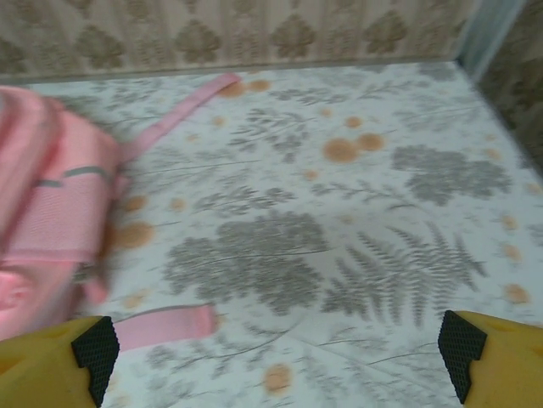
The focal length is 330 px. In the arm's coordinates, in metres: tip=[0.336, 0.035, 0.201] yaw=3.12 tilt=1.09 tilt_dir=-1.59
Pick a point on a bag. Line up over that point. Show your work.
Bag: pixel (61, 178)
Going straight down, the gripper lands at: (280, 405)
Error right in the image ≈ -0.194 m
Error up in the image ≈ 0.173 m
Image right, in the arm's axes = (cos(yaw), sin(yaw)) = (cos(3.12), sin(3.12)) = (-1.000, 0.022)
Image up, in the arm's axes = (-sin(yaw), cos(yaw)) = (-0.022, -1.000)
Move = error right · image right + error up · image up = -0.194 · (-1.000, 0.022) + 0.173 · (-0.022, -1.000) = (0.190, -0.177) m
New position = tip + move = (0.336, 0.035) + (0.190, -0.177) = (0.526, -0.142) m
Distance to move = √(0.190² + (-0.177)²) = 0.260 m
Lined up to begin with (within 0.02 m)? 0.260 ≥ 0.02, so no
